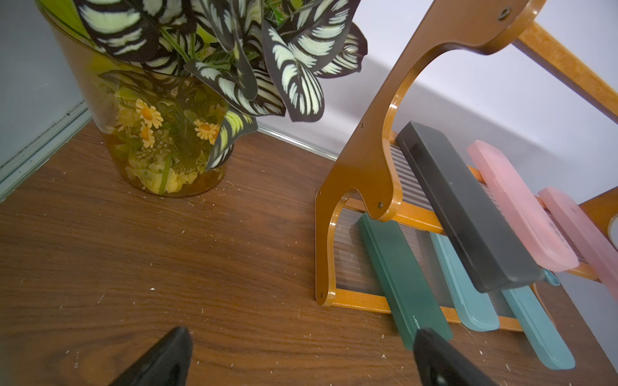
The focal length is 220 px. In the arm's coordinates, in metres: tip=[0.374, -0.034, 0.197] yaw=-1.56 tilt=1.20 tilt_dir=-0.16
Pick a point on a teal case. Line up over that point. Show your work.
Teal case: pixel (415, 307)
Going straight down, the gripper lands at: (238, 372)
Error right in the image ≈ 0.214 m
Error up in the image ≈ 0.071 m
Image right, in the arm's axes = (cos(yaw), sin(yaw)) = (cos(-1.56), sin(-1.56)) = (0.011, -1.000)
Image up, in the arm's axes = (-sin(yaw), cos(yaw)) = (1.000, 0.011)
Move = error right * image right + error up * image up = 0.214 * (0.011, -1.000) + 0.071 * (1.000, 0.011) = (0.073, -0.213) m
Target = tip + move = (0.374, -0.034) + (0.073, -0.213) = (0.447, -0.247) m
Length of the move = sqrt(0.073^2 + (-0.213)^2) = 0.225 m
Lined up before the move (within 0.02 m)? 0.225 >= 0.02, so no
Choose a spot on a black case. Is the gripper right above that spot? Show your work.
Black case: pixel (500, 266)
Going straight down, the gripper lands at: (238, 372)
Error right in the image ≈ 0.171 m
Error up in the image ≈ 0.059 m
Image right, in the arm's axes = (cos(yaw), sin(yaw)) = (cos(-1.56), sin(-1.56)) = (0.011, -1.000)
Image up, in the arm's axes = (-sin(yaw), cos(yaw)) = (1.000, 0.011)
Move = error right * image right + error up * image up = 0.171 * (0.011, -1.000) + 0.059 * (1.000, 0.011) = (0.061, -0.170) m
Target = tip + move = (0.374, -0.034) + (0.061, -0.170) = (0.435, -0.204) m
Length of the move = sqrt(0.061^2 + (-0.170)^2) = 0.181 m
Lined up (within 0.02 m)? 0.181 >= 0.02, so no
